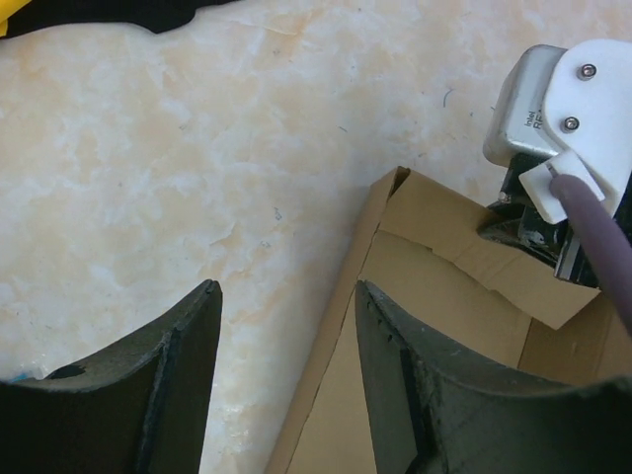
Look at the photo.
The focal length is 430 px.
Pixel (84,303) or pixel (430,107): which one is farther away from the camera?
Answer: pixel (430,107)
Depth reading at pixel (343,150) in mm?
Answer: 353
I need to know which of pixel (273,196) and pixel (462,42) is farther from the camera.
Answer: pixel (462,42)
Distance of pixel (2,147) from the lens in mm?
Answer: 284
